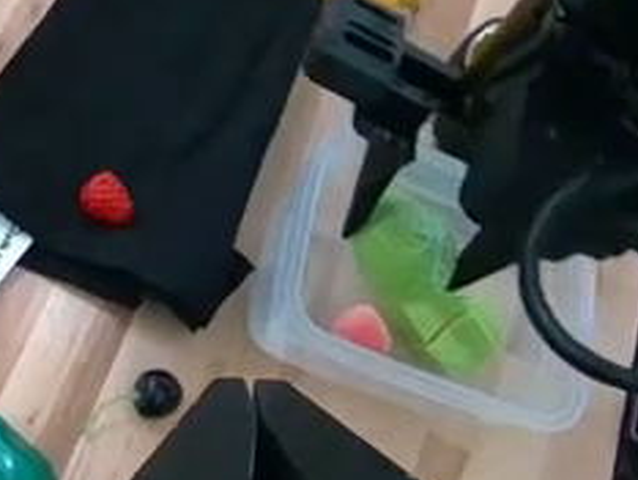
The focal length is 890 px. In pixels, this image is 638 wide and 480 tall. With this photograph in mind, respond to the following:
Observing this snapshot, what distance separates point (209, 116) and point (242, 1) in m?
0.083

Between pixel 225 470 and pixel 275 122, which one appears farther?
pixel 275 122

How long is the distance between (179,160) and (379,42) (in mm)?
150

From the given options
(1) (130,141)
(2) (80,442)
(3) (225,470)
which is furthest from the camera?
(1) (130,141)

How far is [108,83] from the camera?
484mm

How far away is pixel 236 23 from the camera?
1.750ft

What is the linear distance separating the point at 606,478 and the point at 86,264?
1.154ft

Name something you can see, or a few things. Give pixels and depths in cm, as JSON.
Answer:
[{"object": "red berry", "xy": [102, 198], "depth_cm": 44.6}, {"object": "black cloth", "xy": [149, 100], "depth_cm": 49.2}]

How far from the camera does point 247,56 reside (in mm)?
530

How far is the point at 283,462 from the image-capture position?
0.084 m

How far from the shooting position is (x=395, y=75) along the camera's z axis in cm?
38.2

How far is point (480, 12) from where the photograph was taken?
65.7 cm

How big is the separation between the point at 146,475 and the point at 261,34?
1.592 ft

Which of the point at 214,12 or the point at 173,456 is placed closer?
the point at 173,456

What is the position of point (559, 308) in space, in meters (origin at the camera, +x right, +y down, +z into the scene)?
(0.127, 0.037, 0.501)

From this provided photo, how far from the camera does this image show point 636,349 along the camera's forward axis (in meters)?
0.625

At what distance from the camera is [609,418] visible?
0.594 metres

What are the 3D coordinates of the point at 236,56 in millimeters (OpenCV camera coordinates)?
(-50, -108, 526)
